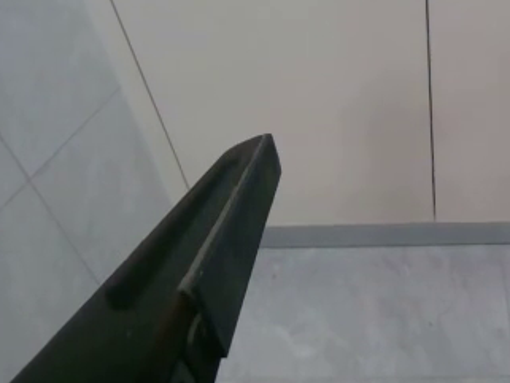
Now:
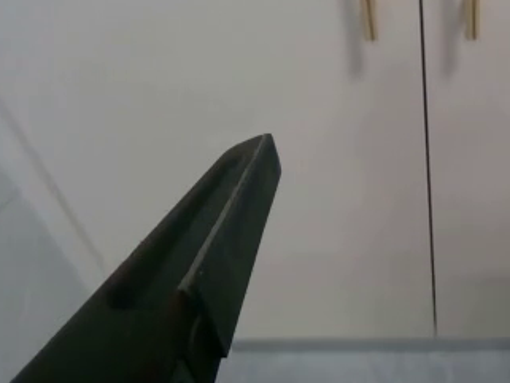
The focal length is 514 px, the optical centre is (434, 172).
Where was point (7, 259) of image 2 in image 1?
[114, 132]
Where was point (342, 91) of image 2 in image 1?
out of view
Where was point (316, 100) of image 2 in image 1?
[349, 7]
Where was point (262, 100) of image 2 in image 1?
[310, 6]
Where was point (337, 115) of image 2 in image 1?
[363, 18]
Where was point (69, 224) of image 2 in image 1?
[155, 113]
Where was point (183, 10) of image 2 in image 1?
out of view
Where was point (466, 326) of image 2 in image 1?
[458, 211]
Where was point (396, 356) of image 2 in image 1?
[402, 250]
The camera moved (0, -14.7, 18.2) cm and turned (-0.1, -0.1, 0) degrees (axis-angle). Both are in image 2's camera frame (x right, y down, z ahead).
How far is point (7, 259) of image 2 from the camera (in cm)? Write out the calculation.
Same point in image 1: (114, 132)
Lens distortion: too large to triangulate
Estimated depth ≈ 52.0 cm
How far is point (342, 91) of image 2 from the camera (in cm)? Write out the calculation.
Same point in image 1: out of view, so can't triangulate
Estimated depth ≈ 46.5 cm
